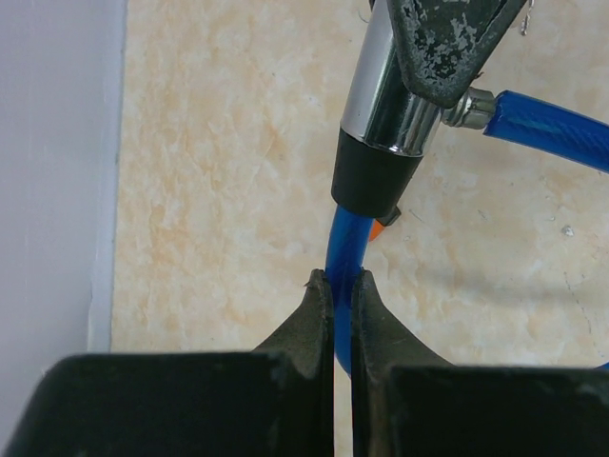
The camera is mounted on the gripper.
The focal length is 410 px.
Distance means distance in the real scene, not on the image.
The point at 356,230 and the point at 152,286 are nineteen inches apart.
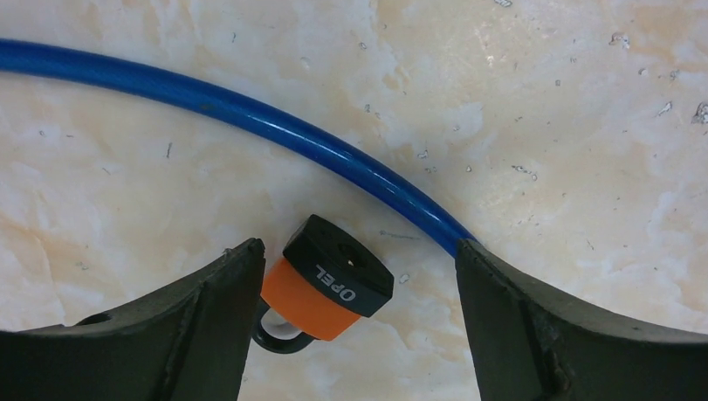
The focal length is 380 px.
The point at 340,318 and the point at 671,19 are six inches apart.
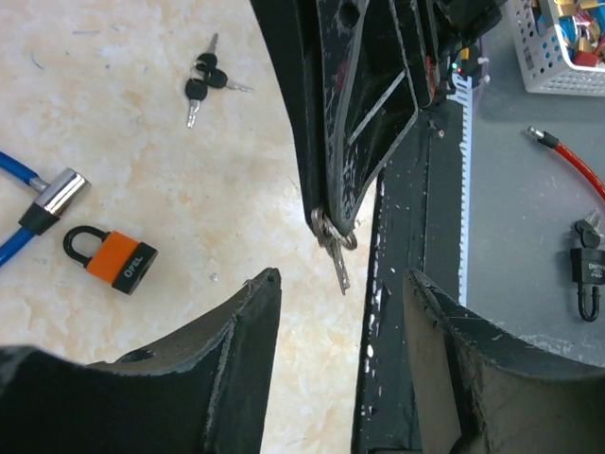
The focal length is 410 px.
The point at 103,250 and the point at 518,314 are nineteen inches apart.
